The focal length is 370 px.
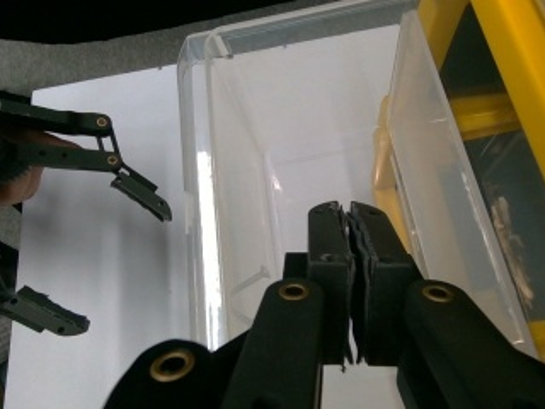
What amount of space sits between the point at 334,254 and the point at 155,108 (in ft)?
1.07

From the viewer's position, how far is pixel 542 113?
0.260 ft

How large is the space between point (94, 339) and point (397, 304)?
11.74 inches

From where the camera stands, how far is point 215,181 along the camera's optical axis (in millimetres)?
109

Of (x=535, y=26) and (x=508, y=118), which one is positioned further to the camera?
(x=508, y=118)

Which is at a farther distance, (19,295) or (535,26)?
(19,295)

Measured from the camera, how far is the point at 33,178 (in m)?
0.24

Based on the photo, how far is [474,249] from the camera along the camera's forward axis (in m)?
0.10

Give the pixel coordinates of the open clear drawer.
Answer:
(286, 154)

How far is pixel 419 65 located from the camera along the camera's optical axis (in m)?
0.12

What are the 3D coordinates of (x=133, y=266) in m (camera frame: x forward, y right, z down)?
(0.323, -0.116, 0.052)

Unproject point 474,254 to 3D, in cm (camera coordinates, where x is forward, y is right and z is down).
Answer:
(10.2, 5.8, 1.5)

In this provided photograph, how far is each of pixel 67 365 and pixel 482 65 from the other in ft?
1.12

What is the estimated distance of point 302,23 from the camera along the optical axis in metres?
0.12

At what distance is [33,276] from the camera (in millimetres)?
330

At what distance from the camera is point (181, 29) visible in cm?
120.5

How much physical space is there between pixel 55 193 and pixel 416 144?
0.33 meters

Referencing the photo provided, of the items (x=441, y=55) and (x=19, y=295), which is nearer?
(x=441, y=55)
